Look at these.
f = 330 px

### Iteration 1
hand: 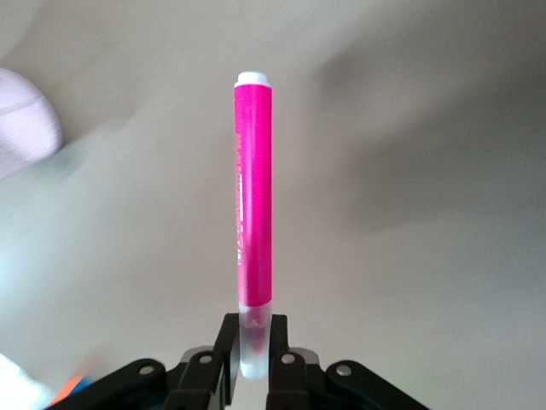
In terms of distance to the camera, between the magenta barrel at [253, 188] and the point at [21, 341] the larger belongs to the point at [21, 341].
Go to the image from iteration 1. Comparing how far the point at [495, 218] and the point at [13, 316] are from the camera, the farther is the point at [13, 316].

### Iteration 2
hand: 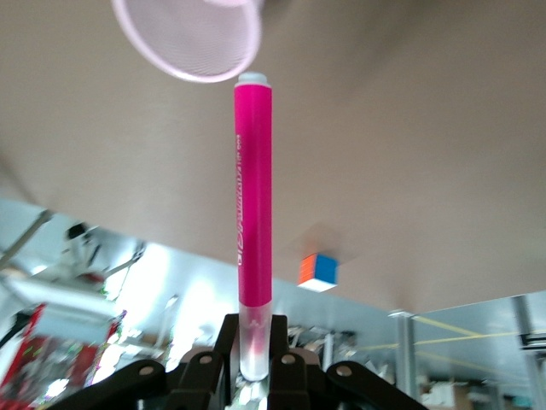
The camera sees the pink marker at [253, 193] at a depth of 4.9 in.
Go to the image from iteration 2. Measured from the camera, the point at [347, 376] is 4.2 in away.

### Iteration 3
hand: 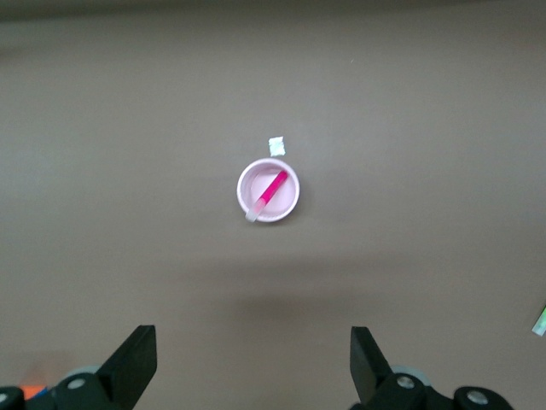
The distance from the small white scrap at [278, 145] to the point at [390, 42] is 10.0 in.
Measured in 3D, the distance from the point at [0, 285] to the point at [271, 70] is 25.0 in.
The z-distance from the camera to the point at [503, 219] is 21.7 in.

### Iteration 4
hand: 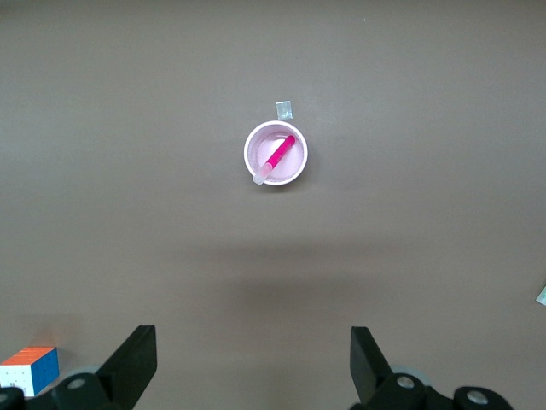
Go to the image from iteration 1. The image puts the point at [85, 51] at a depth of 9.4 in.
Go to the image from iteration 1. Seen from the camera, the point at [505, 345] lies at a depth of 10.9 in.
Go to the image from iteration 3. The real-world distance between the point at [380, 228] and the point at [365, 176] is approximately 3.6 in.
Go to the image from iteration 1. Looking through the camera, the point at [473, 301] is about 10.3 in away.
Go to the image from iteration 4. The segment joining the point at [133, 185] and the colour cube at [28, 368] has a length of 14.5 in.
